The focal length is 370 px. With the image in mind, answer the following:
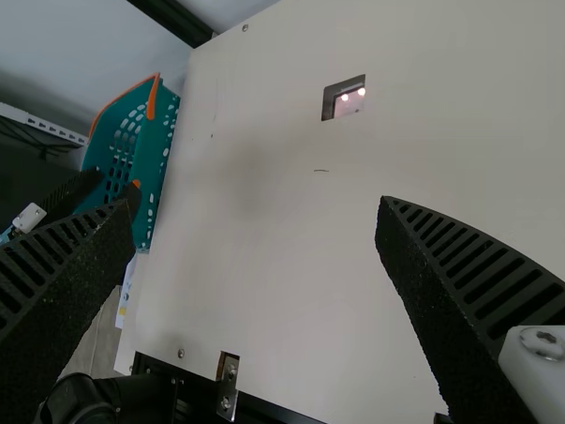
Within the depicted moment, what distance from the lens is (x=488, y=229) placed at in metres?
0.328

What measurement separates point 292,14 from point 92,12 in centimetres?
48.4

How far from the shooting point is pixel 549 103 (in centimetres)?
32.1

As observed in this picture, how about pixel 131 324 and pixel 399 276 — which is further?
pixel 131 324

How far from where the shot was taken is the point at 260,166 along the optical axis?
543 millimetres

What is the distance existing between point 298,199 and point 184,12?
0.488 m

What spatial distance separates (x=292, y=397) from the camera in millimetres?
413

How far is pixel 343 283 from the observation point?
0.408m

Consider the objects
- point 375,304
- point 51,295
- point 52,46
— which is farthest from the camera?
point 52,46

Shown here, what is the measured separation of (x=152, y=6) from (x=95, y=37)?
27.6 cm

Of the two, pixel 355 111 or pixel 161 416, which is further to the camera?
pixel 161 416

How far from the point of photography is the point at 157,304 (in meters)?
0.629

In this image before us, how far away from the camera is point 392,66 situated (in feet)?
1.435

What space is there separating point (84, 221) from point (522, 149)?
354 mm

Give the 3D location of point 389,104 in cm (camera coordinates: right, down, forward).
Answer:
(12.3, -12.4, 42.7)

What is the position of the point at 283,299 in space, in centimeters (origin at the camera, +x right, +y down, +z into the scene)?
(0.1, 10.9, 45.6)

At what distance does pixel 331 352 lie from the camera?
39.6cm

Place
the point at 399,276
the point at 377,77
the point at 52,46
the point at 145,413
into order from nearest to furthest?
1. the point at 399,276
2. the point at 377,77
3. the point at 145,413
4. the point at 52,46

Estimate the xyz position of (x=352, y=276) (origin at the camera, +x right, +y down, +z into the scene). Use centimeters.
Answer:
(7.7, 7.0, 40.3)

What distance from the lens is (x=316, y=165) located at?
474 mm

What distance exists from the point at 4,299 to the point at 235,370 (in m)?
0.449

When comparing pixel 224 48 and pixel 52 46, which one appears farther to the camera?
pixel 52 46

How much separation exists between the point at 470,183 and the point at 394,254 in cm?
28.1
